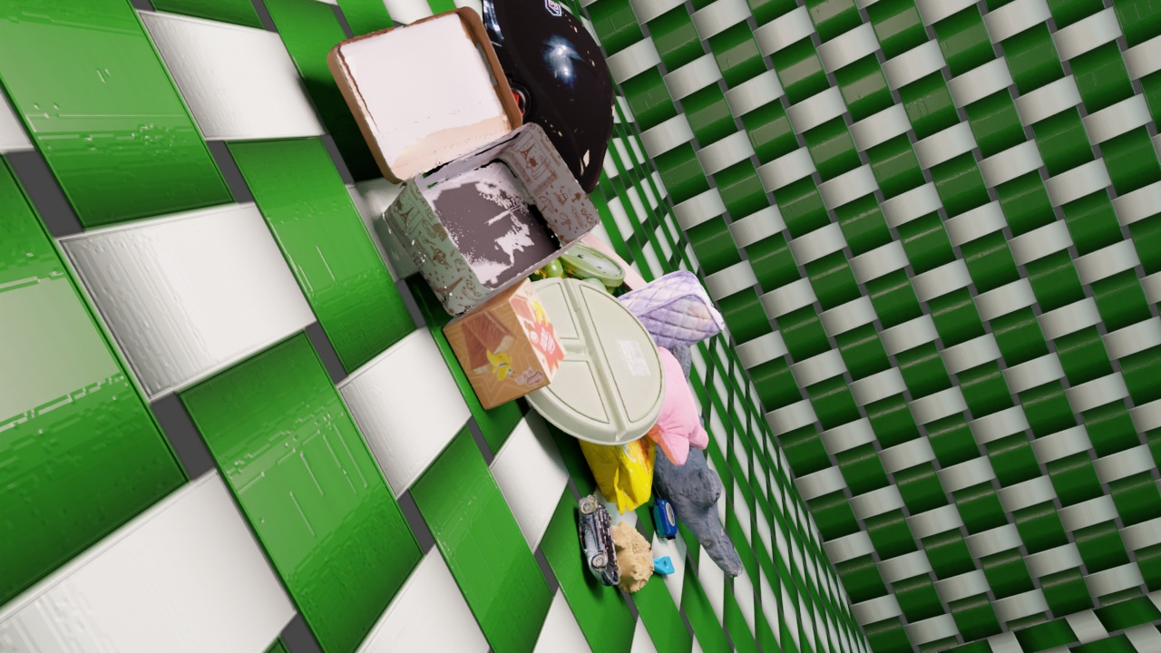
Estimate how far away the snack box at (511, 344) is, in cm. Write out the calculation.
Edges: (486, 301), (533, 391)
Real size ≈ 10.3 cm
Apparent size = sqrt((533 - 486)^2 + (391 - 301)^2) = 102 px
Focal length ≈ 830 px
Depth = focal length * real size / apparent size = 830 * 10.3 / 102 = 83.8 cm
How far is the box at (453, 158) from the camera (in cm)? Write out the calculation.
Edges: (371, 33), (473, 310)
Real size ≈ 28.7 cm
Apparent size = sqrt((473 - 371)^2 + (310 - 33)^2) = 295 px
Depth = focal length * real size / apparent size = 830 * 28.7 / 295 = 80.7 cm
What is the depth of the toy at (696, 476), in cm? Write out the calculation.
Edges: (673, 347), (732, 577)
Real size ≈ 36.4 cm
Apparent size = sqrt((732 - 673)^2 + (577 - 347)^2) = 237 px
Depth = focal length * real size / apparent size = 830 * 36.4 / 237 = 127.5 cm
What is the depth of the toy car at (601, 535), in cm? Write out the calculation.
Edges: (591, 494), (605, 586)
Real size ≈ 10.3 cm
Apparent size = sqrt((605 - 591)^2 + (586 - 494)^2) = 93 px
Depth = focal length * real size / apparent size = 830 * 10.3 / 93 = 91.9 cm
